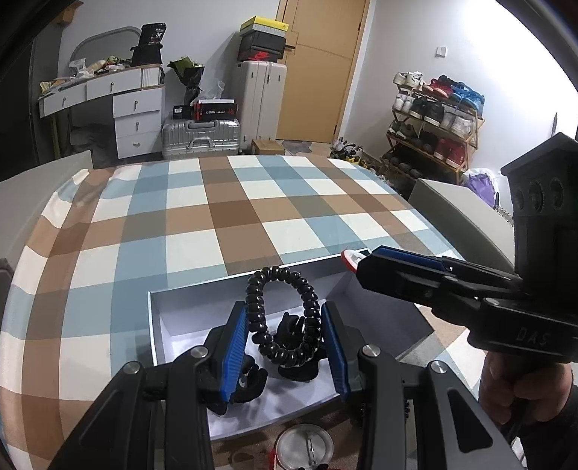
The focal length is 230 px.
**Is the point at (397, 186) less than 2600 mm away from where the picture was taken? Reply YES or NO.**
YES

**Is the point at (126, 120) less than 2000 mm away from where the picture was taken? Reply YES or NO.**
YES

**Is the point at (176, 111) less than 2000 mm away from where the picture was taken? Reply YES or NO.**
YES

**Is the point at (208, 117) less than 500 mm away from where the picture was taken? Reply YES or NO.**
NO

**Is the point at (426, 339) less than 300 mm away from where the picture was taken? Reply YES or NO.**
YES

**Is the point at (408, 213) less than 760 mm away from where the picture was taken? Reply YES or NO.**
YES

